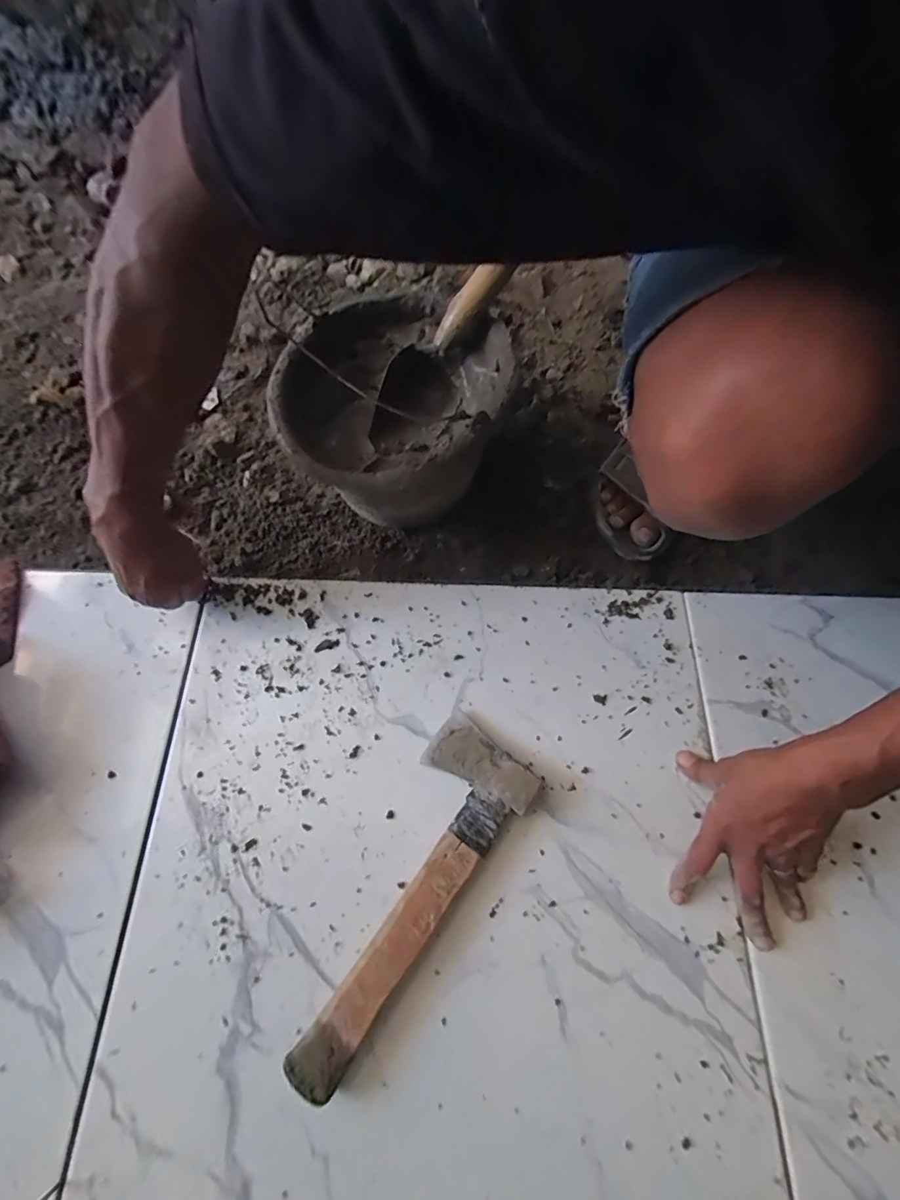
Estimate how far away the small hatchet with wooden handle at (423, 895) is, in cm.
38.1
